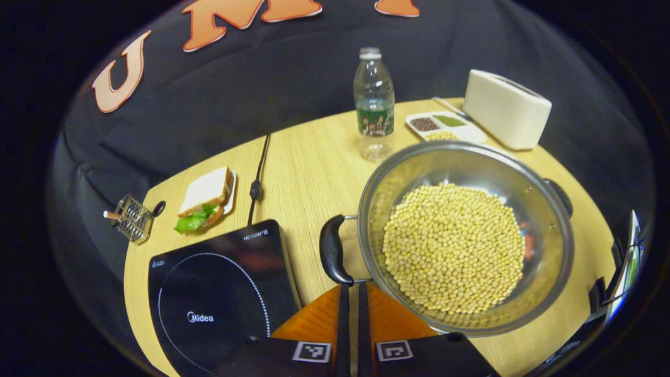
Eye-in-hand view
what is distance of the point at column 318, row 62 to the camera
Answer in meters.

0.415 m

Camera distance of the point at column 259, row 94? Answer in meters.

0.452 m

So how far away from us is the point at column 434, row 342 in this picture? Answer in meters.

0.054 m

